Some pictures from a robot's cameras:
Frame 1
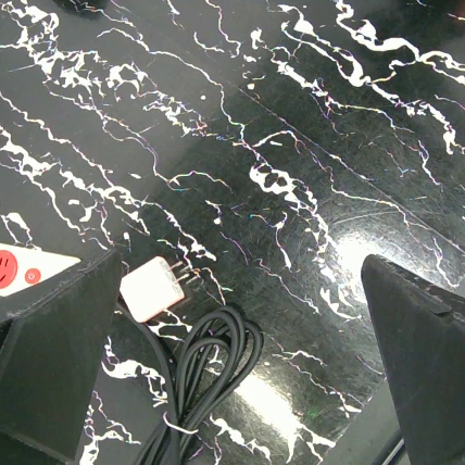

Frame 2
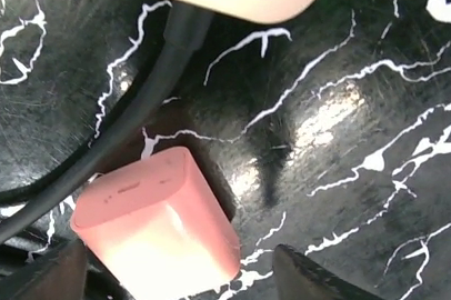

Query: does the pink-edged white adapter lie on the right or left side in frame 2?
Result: left
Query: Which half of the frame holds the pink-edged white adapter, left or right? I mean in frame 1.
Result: left
